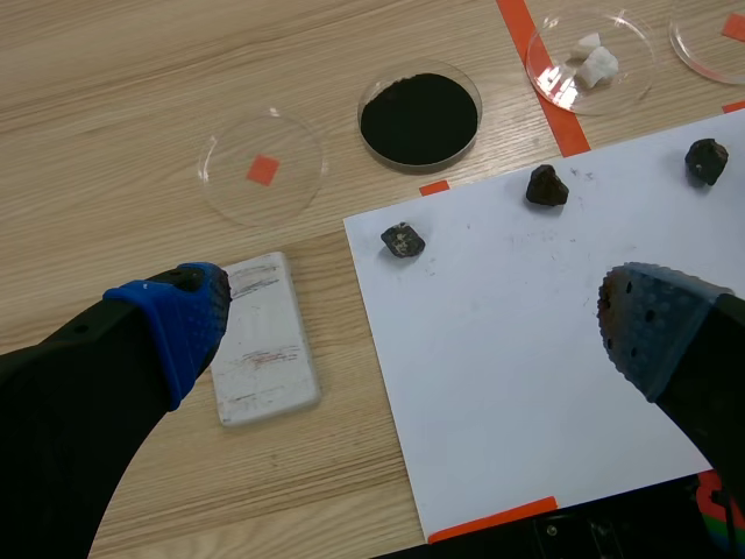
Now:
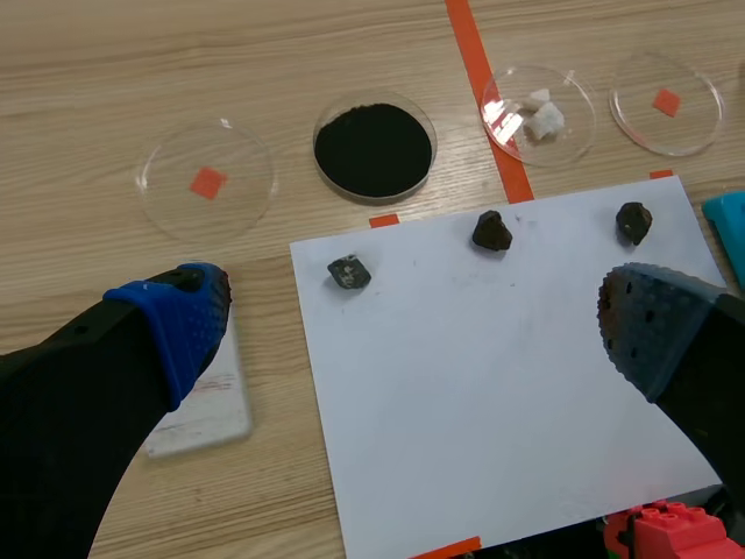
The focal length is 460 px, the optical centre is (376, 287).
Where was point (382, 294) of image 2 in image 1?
[437, 260]
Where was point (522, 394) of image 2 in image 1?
[591, 350]
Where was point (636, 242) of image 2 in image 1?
[710, 182]
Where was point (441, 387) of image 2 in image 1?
[504, 347]
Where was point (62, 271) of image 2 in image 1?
[141, 263]
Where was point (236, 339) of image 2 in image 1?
[299, 313]
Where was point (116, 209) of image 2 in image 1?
[184, 202]
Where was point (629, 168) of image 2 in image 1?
[697, 105]
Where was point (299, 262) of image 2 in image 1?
[354, 236]
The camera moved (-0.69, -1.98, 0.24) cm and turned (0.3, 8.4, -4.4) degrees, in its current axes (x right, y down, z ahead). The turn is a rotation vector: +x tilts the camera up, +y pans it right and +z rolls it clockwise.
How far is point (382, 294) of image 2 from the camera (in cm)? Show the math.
In image 1: (437, 260)
Lens distortion: small
Corrected for the turn = (437, 260) rotated by (-0.3, -8.4, 4.4) degrees = (371, 265)
Parallax in y = 265 − 294 = -29 px
Pixels from centre = 265 − 287 = -22 px
Depth = (focal length × move down − pixels from centre × move ahead) ÷ parallax = (460 × (-1.98) − (-22) × 0.24) ÷ (-29) = (-910.8 − (-5.28)) ÷ (-29) = -905.52 ÷ (-29) = 31.2 cm
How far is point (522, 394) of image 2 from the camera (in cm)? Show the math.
In image 1: (591, 350)
Lens distortion: small
Corrected for the turn = (591, 350) rotated by (-0.3, -8.4, 4.4) degrees = (509, 362)
Parallax in y = 362 − 394 = -32 px
Pixels from centre = 362 − 287 = 75 px
Depth = (focal length × move down − pixels from centre × move ahead) ÷ parallax = (460 × (-1.98) − 75 × 0.24) ÷ (-32) = (-910.8 − 18) ÷ (-32) = -928.8 ÷ (-32) = 29.0 cm
